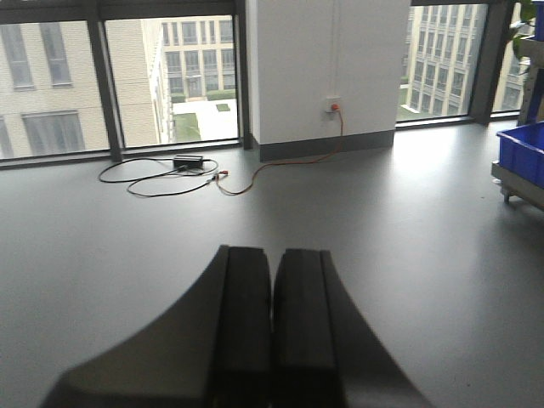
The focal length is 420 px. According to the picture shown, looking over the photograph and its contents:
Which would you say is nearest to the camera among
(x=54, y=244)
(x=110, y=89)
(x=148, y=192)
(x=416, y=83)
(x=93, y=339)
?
(x=93, y=339)

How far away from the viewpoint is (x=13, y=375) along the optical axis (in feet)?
4.068

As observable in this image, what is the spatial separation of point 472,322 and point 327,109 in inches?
63.22

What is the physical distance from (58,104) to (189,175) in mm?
985

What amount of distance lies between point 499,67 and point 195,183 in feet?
7.696

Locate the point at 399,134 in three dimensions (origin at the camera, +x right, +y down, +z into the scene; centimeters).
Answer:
(90.9, -33.8, 286.8)

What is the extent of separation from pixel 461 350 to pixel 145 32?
2.474 meters

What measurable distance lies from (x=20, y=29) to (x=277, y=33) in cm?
149.1

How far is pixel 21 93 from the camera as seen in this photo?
259.9 cm

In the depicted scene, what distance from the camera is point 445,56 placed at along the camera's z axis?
338.2cm

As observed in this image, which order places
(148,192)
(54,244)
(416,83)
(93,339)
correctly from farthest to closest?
(416,83)
(148,192)
(54,244)
(93,339)

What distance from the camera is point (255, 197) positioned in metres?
2.173

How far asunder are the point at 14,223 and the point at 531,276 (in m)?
2.232

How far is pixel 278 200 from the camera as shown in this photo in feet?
7.030

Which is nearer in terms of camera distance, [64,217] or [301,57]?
[64,217]

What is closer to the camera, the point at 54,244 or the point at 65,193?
the point at 54,244

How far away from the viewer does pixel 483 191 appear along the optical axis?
2096 millimetres

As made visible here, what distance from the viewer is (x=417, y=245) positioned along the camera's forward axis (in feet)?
5.703

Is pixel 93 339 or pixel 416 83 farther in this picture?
pixel 416 83

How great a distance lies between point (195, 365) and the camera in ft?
0.245

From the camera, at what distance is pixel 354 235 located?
1.823m

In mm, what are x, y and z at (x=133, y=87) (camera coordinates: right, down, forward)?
(-877, -643, 2809)

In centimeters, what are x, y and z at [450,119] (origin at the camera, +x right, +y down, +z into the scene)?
(135.4, -47.7, 310.9)
